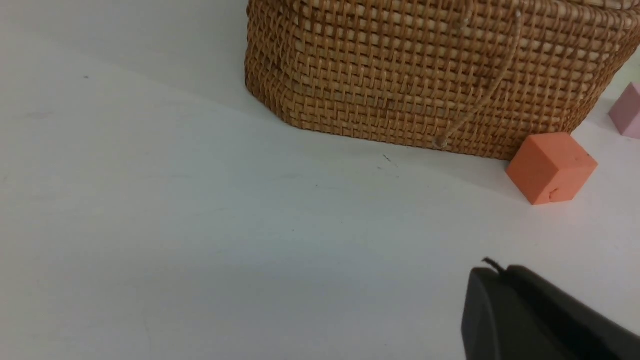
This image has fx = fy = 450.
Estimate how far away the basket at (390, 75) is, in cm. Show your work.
Actual span ≈ 24.0 cm
Edge pixels: (244, 80), (611, 80)
Span in pixels = 611 − 244 = 367 px
Depth = focal length × actual span ÷ span in pixels = 450 × 24.0 ÷ 367 = 29.4 cm
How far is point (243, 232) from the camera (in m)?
0.241
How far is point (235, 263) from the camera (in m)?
0.226
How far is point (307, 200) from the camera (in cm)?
26.9
